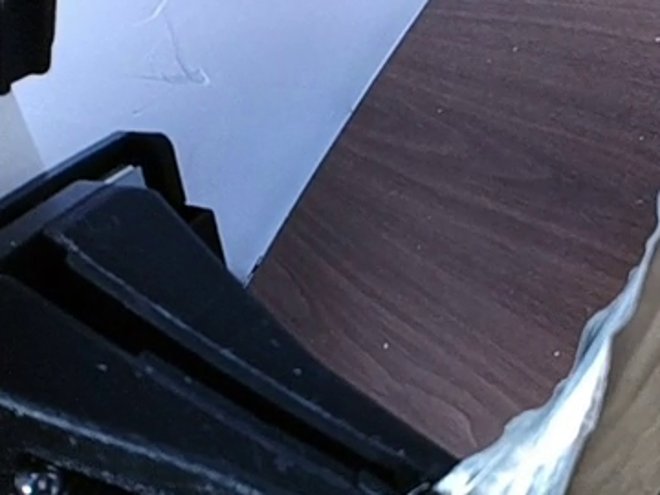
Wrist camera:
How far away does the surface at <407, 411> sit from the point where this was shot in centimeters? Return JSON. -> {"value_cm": 43.6}
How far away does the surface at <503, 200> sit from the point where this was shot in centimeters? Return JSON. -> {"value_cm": 45.2}
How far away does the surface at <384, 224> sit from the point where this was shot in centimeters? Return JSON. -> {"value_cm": 52.9}
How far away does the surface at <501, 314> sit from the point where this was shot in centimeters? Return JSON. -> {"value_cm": 41.5}
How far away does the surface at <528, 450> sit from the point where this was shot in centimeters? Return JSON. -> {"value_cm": 6.4}
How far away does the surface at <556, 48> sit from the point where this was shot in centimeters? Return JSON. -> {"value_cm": 47.3}
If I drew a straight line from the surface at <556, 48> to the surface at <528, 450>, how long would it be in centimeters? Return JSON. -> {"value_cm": 47.9}
